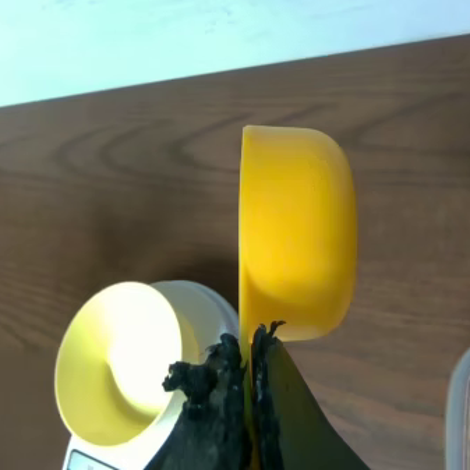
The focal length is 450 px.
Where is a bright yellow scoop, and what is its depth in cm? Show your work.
Pixel: (296, 195)
Opposite edges: (297, 340), (299, 129)
Size in pixels = √((299 - 297)² + (340 - 129)²) = 211 px
True size ≈ 5.5 cm
Depth = focal length · true size / size in pixels = 450 · 5.5 / 211 = 11.7 cm
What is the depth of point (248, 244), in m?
0.107
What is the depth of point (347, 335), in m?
0.349
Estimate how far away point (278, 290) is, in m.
0.106
